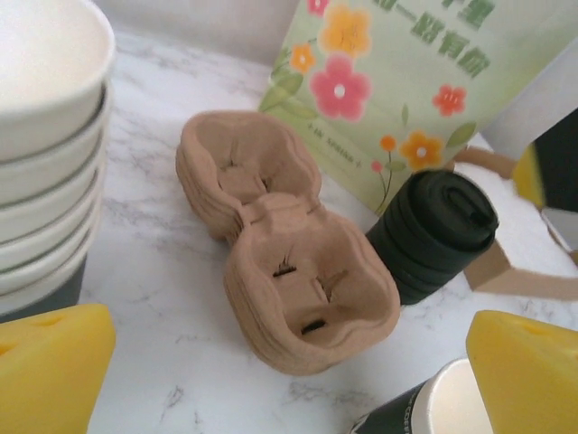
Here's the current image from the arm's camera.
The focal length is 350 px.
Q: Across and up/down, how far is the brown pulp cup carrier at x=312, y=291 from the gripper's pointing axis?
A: Right: 1.5cm, down: 11.2cm
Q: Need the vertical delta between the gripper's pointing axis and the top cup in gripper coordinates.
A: Up: 6.1cm
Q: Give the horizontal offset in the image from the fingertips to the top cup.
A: Left: 8.5cm
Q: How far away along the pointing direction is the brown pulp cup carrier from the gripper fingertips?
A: 14.0cm
